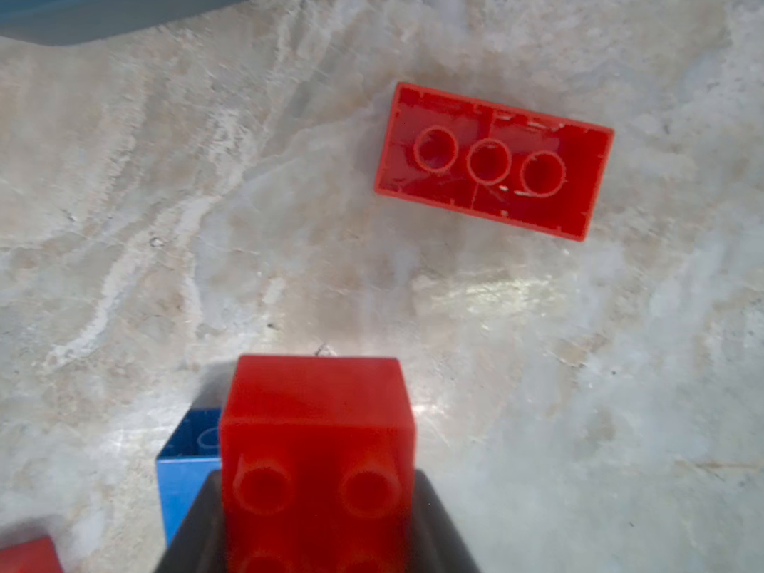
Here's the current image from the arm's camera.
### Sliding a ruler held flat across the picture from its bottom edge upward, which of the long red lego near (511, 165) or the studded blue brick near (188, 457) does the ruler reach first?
the studded blue brick

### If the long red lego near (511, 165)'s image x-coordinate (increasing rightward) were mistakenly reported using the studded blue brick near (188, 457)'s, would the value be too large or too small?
too small

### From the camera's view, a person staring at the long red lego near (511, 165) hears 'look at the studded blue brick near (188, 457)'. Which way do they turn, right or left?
left

